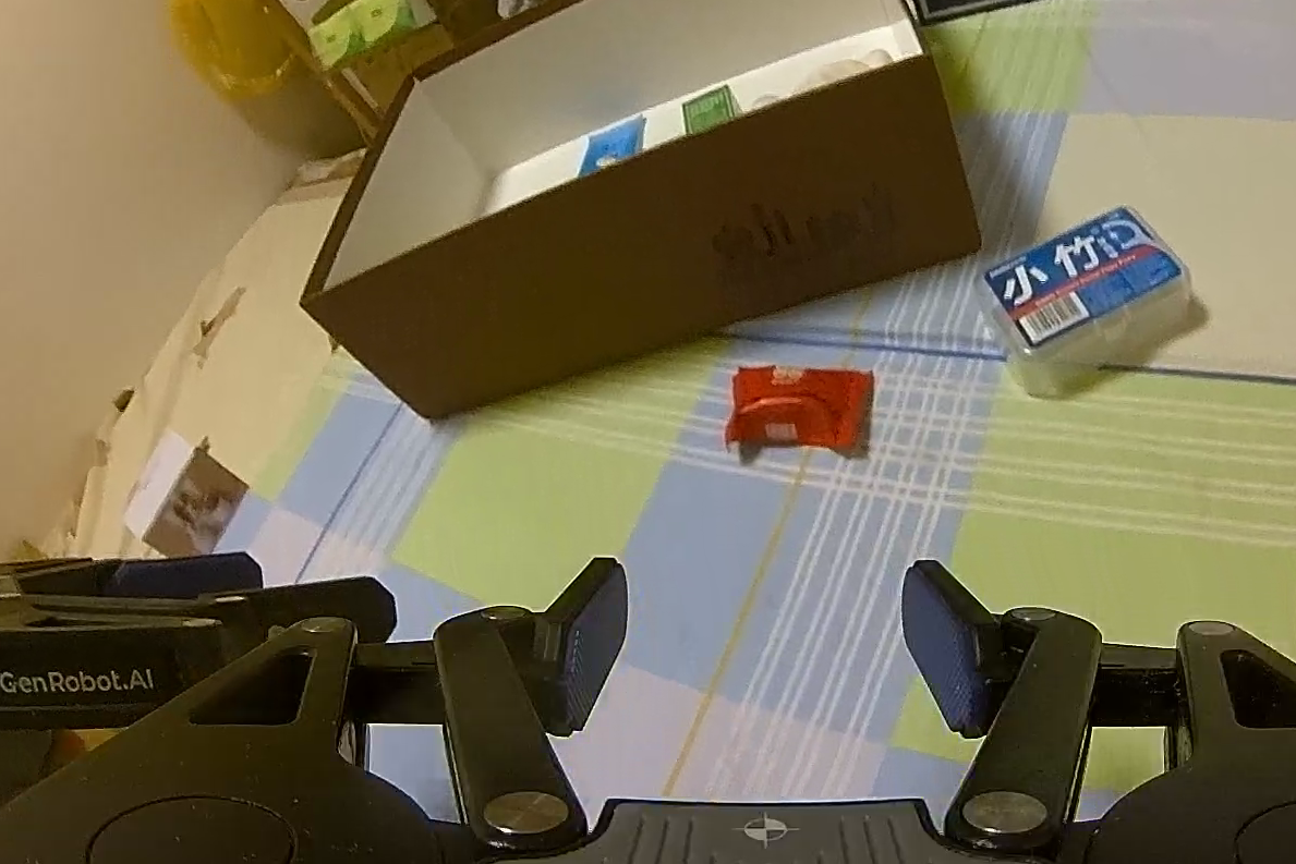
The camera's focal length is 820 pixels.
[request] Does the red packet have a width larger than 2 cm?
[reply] Yes.
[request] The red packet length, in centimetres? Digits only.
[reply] 6
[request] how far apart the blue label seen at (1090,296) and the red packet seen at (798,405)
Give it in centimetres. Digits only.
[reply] 13
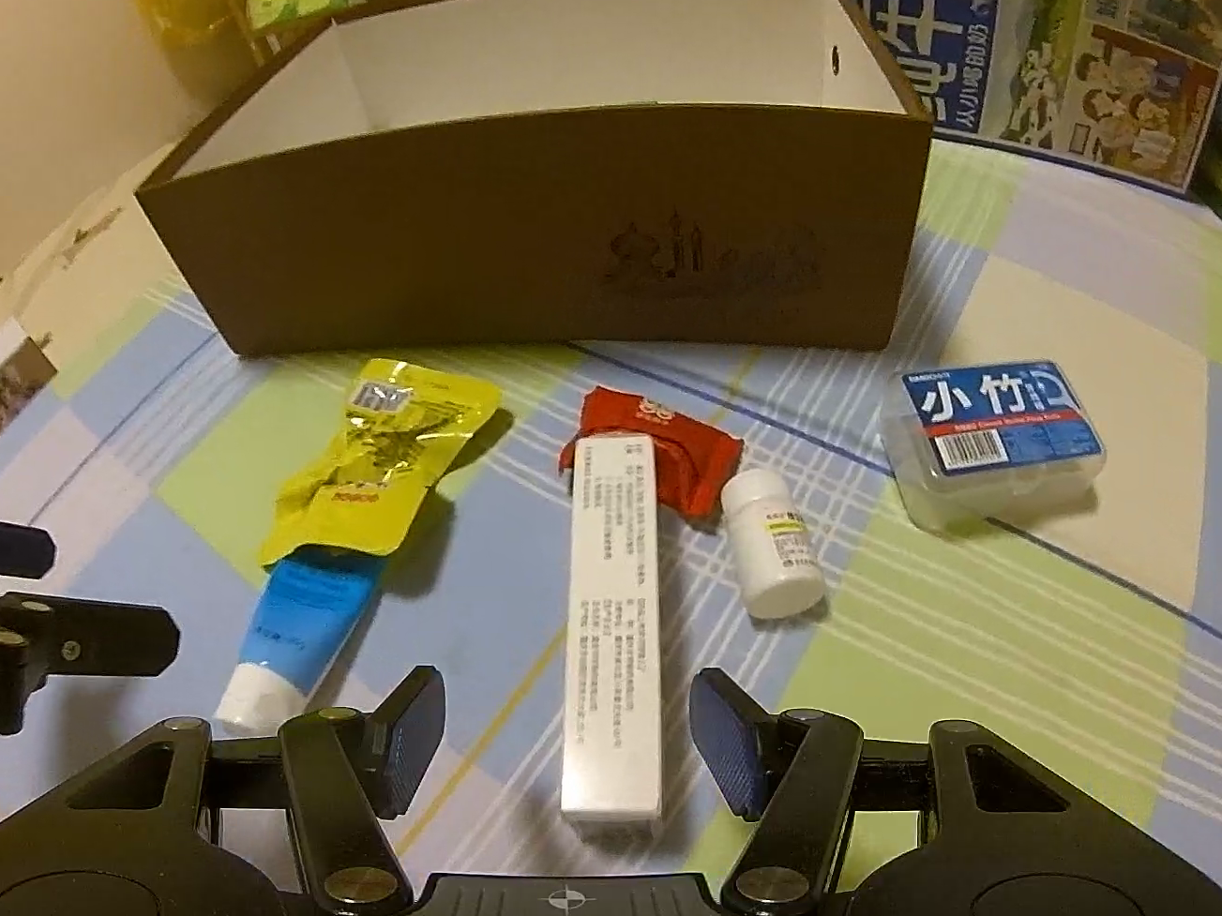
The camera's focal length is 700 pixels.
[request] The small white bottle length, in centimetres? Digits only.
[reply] 5
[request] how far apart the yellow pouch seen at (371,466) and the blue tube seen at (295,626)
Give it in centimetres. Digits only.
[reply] 7
